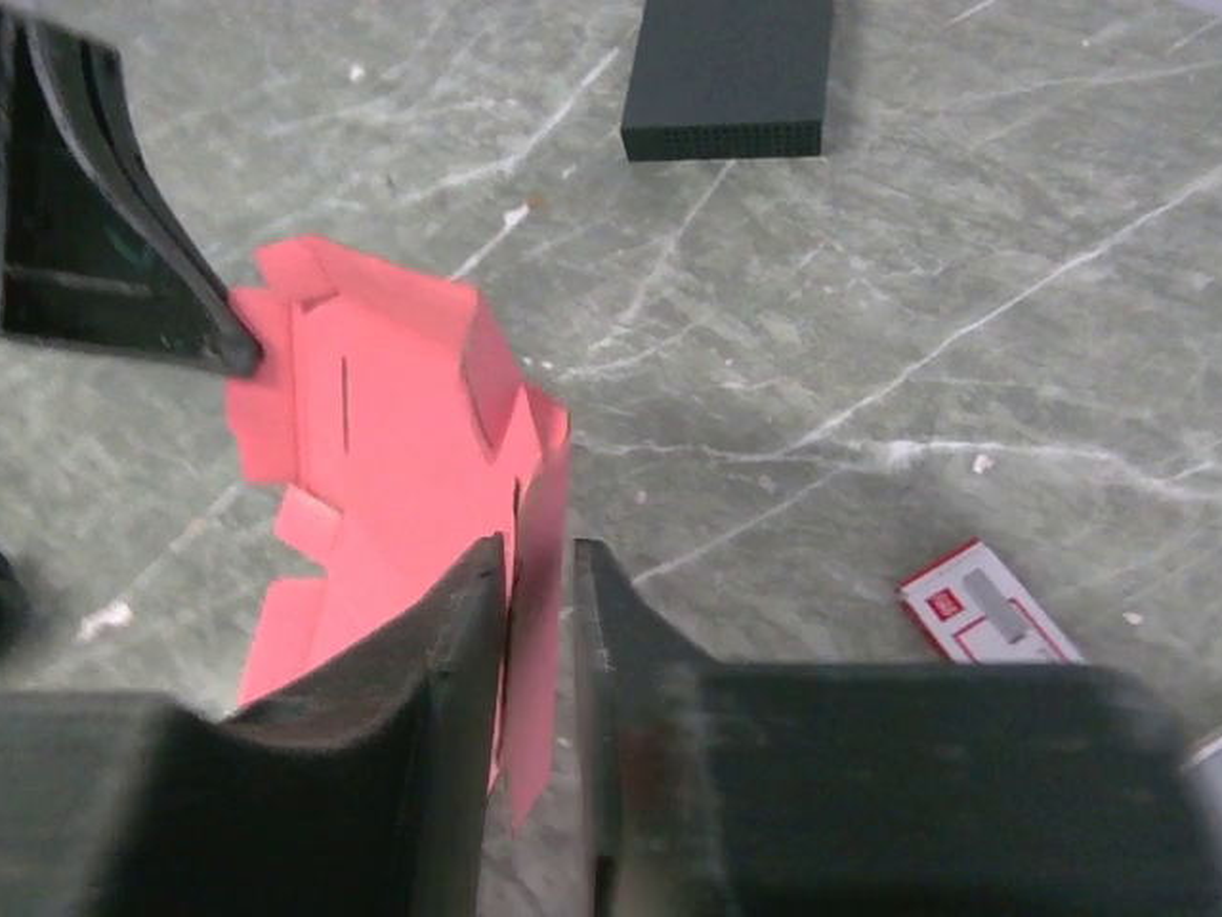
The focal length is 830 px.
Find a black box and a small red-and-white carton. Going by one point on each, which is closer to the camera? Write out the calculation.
Black box: at (728, 75), depth ~ 41.8 cm
Small red-and-white carton: at (982, 619), depth ~ 30.0 cm
Compare the depths: 30.0 < 41.8
Answer: small red-and-white carton
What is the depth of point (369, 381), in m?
0.264
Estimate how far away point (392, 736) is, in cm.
6.3
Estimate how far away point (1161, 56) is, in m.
0.389
